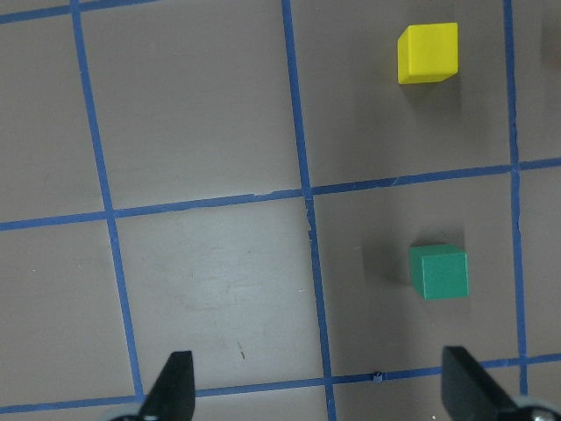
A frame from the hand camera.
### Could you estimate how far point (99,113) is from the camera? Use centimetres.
About 47.8 cm.

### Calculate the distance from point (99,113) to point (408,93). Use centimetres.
About 36.2 cm, straight-line.

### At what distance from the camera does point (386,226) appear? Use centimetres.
I'd say 48.5 cm.

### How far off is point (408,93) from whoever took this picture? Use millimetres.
466 mm from the camera.

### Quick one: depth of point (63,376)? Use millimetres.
That's 520 mm.

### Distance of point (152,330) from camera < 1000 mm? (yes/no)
Yes

